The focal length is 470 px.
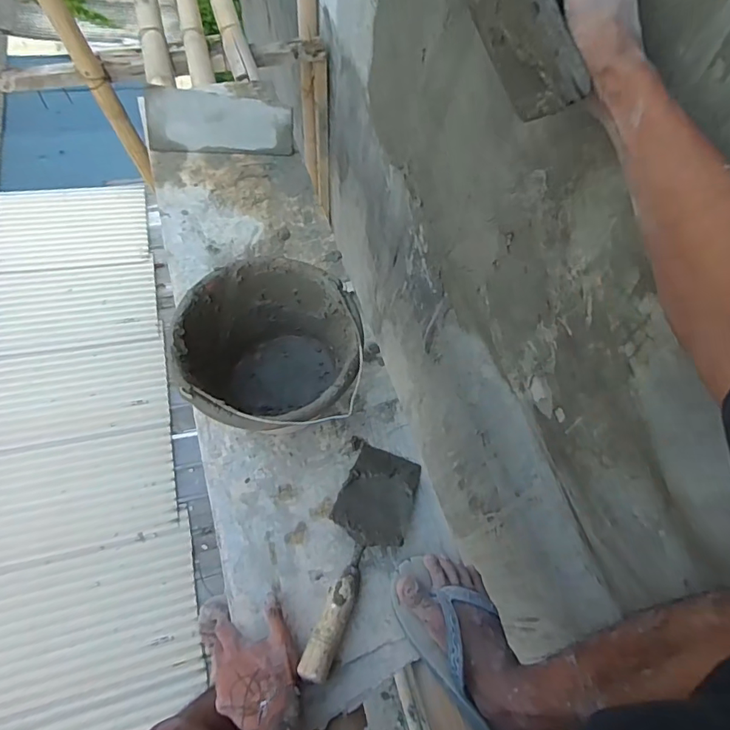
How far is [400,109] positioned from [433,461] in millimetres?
829

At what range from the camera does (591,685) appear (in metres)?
0.42

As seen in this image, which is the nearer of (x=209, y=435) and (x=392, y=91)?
(x=209, y=435)

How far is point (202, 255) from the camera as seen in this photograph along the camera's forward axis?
2.747 feet

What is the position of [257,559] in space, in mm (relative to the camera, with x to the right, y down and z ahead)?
(-137, 248, 600)

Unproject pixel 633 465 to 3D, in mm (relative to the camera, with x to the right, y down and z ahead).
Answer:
(296, 111, 517)

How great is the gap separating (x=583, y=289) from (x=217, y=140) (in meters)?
0.80

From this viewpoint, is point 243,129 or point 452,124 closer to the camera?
point 452,124

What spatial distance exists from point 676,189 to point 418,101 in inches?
25.16

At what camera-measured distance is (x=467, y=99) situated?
670 millimetres

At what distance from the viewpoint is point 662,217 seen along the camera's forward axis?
31.5cm

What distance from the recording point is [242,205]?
2.961ft

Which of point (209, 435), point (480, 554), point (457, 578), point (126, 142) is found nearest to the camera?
point (457, 578)

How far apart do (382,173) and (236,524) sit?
86.0cm

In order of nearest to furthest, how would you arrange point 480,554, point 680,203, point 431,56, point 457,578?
point 680,203 → point 457,578 → point 431,56 → point 480,554

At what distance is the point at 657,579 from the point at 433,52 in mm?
794

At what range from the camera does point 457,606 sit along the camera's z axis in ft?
1.79

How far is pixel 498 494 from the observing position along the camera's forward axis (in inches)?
35.07

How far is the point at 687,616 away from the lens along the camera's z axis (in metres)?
0.36

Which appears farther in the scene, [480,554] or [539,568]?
[480,554]

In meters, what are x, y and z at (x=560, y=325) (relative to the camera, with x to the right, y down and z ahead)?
(0.246, -0.050, 0.591)

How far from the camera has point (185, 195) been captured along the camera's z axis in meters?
0.91

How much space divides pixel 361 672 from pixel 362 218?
1126 mm
